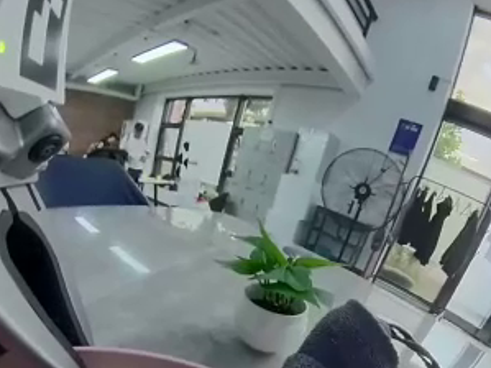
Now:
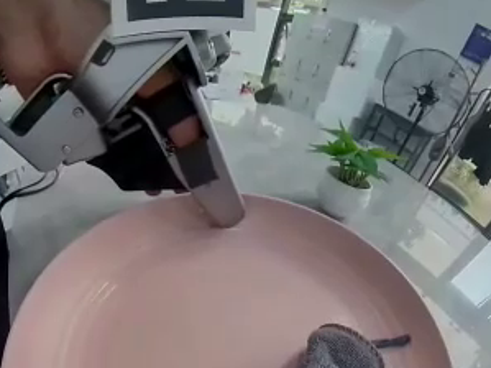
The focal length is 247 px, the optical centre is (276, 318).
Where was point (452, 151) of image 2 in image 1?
[391, 239]
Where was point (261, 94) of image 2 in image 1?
[215, 202]
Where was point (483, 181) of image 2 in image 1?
[423, 261]
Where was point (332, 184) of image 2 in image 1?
[252, 312]
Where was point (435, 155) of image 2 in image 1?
[377, 245]
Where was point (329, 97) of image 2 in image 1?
[276, 204]
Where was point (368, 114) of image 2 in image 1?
[312, 216]
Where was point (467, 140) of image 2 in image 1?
[403, 226]
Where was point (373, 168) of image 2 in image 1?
[306, 284]
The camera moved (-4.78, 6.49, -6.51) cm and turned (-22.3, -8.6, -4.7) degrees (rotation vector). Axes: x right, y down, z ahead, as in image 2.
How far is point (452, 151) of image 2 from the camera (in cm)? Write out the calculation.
In image 1: (391, 239)
Lens distortion: too large to triangulate
Depth ≈ 201.9 cm
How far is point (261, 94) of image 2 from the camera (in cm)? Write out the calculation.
In image 1: (215, 202)
Lens distortion: too large to triangulate
Depth ≈ 262.8 cm
